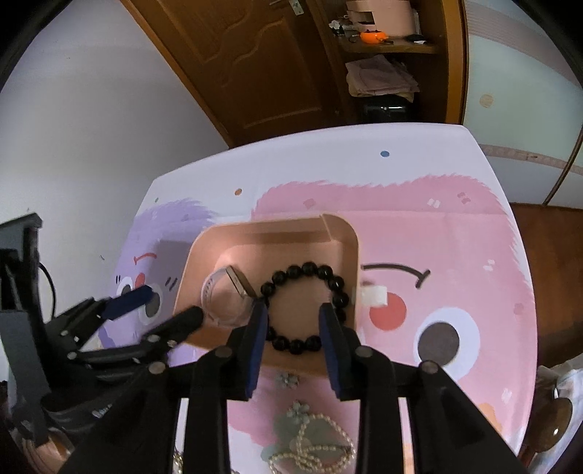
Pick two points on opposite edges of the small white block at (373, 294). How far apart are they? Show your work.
True size: about 1.8 cm
Edge pixels: (373, 284), (374, 307)
Size in pixels = sqrt((374 - 373)^2 + (307 - 284)^2) = 23 px
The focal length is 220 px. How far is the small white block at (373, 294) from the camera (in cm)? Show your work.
Depth = focal length * true size / size in pixels = 220 * 1.8 / 23 = 17.2 cm
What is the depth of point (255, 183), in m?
0.312
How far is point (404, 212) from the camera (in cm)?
21.6
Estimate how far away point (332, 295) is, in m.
0.199
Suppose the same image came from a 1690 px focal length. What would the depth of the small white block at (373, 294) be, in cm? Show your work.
Depth = focal length * true size / size in pixels = 1690 * 1.8 / 23 = 132.3 cm
